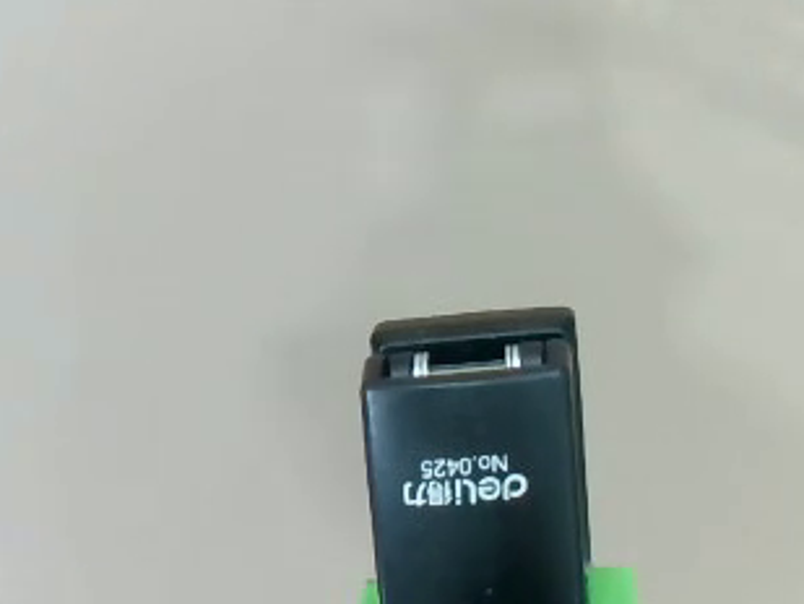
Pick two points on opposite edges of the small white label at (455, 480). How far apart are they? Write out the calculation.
True size ≈ 1.6 cm
Endpoints: (403, 484), (528, 476)
Size in pixels = √((528 - 403)² + (484 - 476)²) = 125 px
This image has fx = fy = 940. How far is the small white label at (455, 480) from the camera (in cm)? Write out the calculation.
Depth = focal length · true size / size in pixels = 940 · 1.6 / 125 = 12.0 cm
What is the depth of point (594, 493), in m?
0.36
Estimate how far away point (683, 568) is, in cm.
36.1
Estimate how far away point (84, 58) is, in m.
0.34
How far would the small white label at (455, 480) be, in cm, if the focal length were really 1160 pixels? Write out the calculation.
Depth = focal length · true size / size in pixels = 1160 · 1.6 / 125 = 14.8 cm
